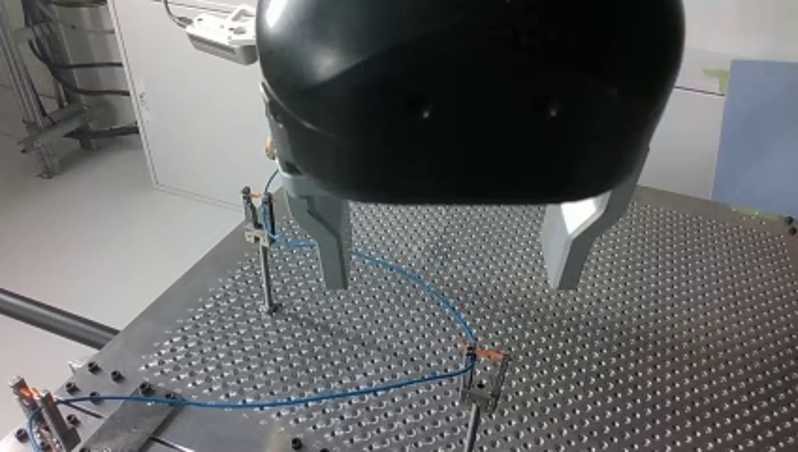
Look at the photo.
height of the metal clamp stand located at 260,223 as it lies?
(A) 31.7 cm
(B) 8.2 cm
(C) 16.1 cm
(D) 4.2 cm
(C)
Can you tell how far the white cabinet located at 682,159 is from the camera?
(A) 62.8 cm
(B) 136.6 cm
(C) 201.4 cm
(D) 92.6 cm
(B)
